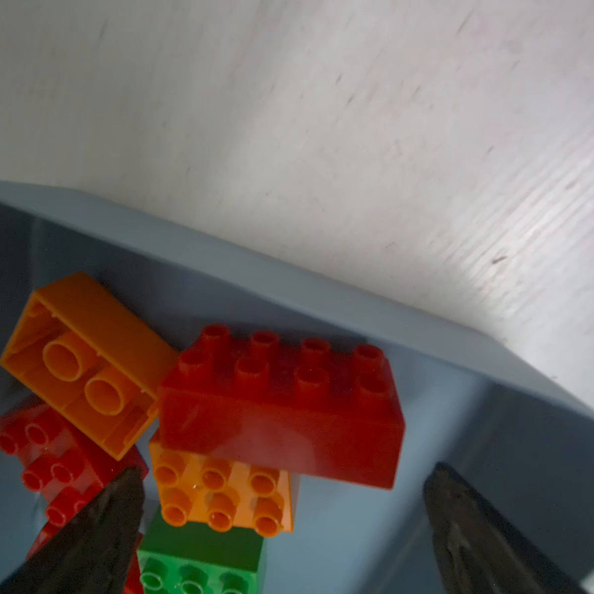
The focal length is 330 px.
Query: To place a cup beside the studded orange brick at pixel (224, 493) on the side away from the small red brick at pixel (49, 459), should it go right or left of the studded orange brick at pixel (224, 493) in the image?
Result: right
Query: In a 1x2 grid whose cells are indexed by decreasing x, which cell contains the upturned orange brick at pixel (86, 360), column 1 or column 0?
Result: column 1
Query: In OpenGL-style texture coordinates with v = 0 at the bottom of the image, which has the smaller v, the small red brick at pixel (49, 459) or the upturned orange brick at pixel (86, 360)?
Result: the small red brick
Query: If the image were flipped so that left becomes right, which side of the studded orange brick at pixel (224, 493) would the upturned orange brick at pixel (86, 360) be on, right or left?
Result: right
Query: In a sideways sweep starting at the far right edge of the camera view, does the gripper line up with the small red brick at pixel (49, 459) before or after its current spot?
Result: after
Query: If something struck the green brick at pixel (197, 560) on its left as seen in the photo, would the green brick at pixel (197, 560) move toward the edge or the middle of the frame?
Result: the middle
